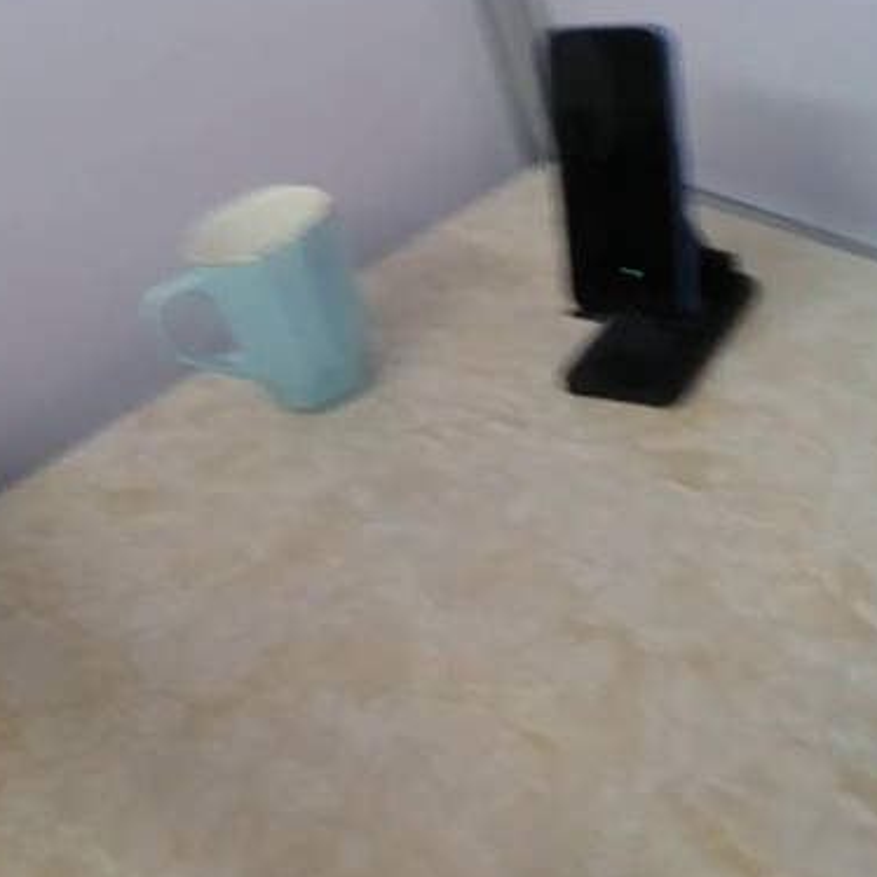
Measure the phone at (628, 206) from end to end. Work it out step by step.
Actual size ≈ 14.2 cm
Opposite edges: (608, 28), (640, 313)
Size in pixels = √((640 - 608)² + (313 - 28)²) = 287 px
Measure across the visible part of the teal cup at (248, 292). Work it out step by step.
Actual size ≈ 12.0 cm
Opposite edges: (223, 206), (282, 404)
Size in pixels = √((282 - 223)² + (404 - 206)²) = 207 px
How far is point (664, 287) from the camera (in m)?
0.578
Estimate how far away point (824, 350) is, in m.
0.580
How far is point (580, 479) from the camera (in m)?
0.570
